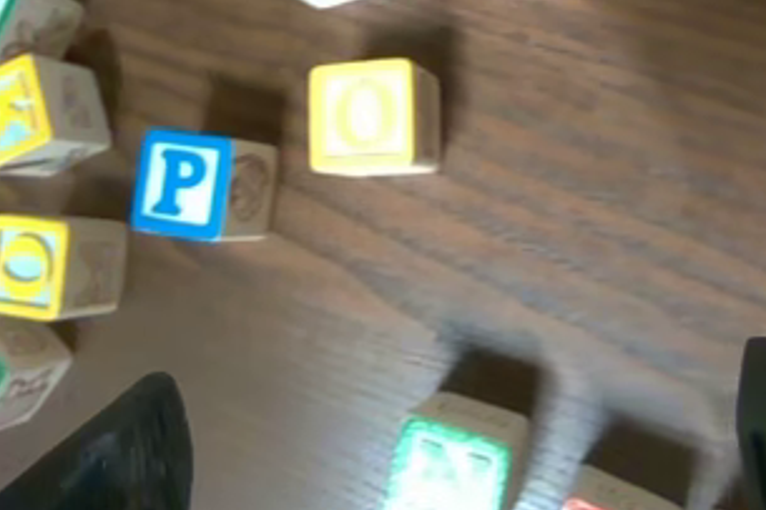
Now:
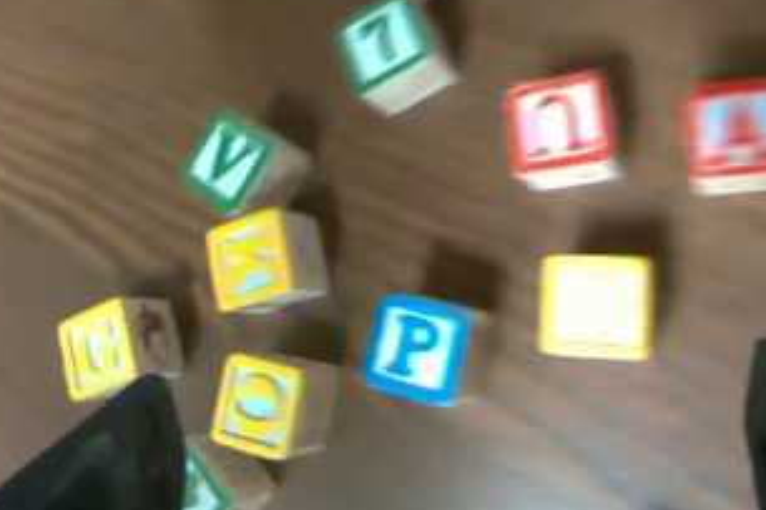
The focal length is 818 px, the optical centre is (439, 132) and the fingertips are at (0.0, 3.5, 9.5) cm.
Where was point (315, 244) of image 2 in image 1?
[91, 96]
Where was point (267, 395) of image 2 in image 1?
[35, 254]
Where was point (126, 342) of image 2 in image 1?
out of view
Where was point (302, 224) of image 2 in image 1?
[72, 74]
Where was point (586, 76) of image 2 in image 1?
out of view
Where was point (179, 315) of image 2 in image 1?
out of view
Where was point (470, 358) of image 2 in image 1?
[245, 190]
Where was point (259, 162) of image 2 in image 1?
[8, 6]
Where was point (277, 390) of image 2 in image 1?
[45, 248]
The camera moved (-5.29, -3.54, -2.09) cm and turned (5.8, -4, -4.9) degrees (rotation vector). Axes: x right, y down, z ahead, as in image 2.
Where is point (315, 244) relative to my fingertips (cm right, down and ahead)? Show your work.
Match in image 1: (91, 96)
Lens distortion: small
Corrected for the turn = (91, 96) rotated by (-5.8, 4, 4.9) degrees = (158, 152)
Parallax in x = 158 - 315 = -157 px
Pixels from centre = 158 - 439 = -281 px
Depth = (focal length * move right - pixels from centre * move ahead) / parallax = (818 * (-5.29) - (-281) * (-2.09)) / (-157) = (-4327.22 - 587.29) / (-157) = -4914.51 / (-157) = 31.3 cm
Right of the camera = (x - centre x) * depth / focal length = (315 - 439) * 31.3 / 818 = -4.7 cm
Down from the camera = (y - centre y) * depth / focal length = (244 - 132) * 31.3 / 818 = 4.3 cm
From the fingertips = (right, down, depth) - fingertips = (-4.7, 4.3, 31.3) - (0.0, 3.5, 9.5) = (-4.7, 0.8, 21.8) cm
Between the fingers? no
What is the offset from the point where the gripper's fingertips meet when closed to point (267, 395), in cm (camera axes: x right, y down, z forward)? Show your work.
Match in image 1: (35, 254)
Lens distortion: small
Corrected for the turn = (35, 254) rotated by (-5.8, 4, 4.9) degrees = (85, 302)
Parallax in x = 85 - 267 = -182 px
Pixels from centre = 85 - 439 = -354 px
Depth = (focal length * move right - pixels from centre * move ahead) / parallax = (818 * (-5.29) - (-354) * (-2.09)) / (-182) = (-4327.22 - 739.86) / (-182) = -5067.08 / (-182) = 27.8 cm
Right of the camera = (x - centre x) * depth / focal length = (267 - 439) * 27.8 / 818 = -5.8 cm
Down from the camera = (y - centre y) * depth / focal length = (395 - 132) * 27.8 / 818 = 8.9 cm
From the fingertips = (right, down, depth) - fingertips = (-5.8, 8.9, 27.8) - (0.0, 3.5, 9.5) = (-5.8, 5.4, 18.3) cm
Between the fingers? no
